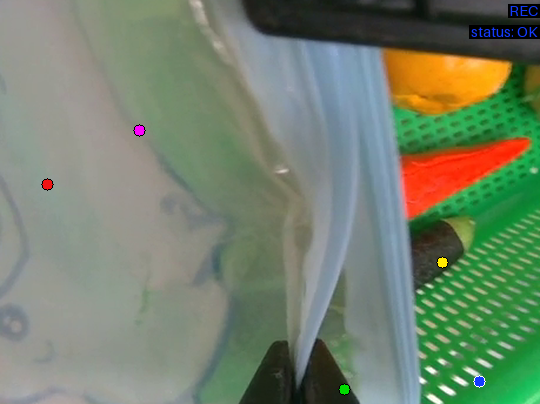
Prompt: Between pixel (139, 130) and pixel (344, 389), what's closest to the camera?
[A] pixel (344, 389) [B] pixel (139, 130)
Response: A

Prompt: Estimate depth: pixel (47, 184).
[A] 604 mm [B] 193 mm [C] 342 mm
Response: B

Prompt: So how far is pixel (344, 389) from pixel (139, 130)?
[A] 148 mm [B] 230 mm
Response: A

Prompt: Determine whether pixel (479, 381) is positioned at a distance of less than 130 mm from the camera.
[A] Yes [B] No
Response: B

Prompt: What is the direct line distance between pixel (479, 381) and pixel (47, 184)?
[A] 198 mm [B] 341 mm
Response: A

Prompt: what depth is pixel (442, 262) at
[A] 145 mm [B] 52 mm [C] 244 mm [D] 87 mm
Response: C

